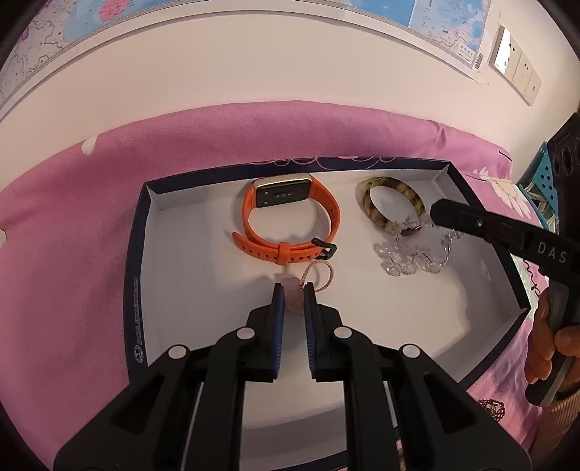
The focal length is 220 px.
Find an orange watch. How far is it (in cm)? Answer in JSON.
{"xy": [297, 187], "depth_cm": 15.5}
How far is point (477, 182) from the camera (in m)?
0.25
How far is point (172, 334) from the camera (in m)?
0.11
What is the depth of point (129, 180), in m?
0.18
